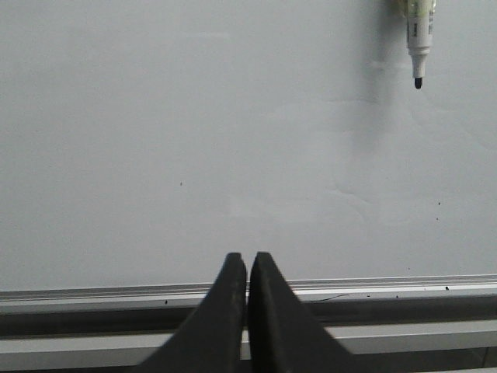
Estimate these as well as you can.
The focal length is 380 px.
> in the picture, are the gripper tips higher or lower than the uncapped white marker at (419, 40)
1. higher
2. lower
2. lower
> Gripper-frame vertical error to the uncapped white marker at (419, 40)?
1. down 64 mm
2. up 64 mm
2. up 64 mm
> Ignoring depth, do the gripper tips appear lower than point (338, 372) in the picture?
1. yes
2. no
2. no
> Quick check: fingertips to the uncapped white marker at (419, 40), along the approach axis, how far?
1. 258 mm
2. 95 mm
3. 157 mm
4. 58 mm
3. 157 mm
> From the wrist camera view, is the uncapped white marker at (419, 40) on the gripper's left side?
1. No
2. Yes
1. No
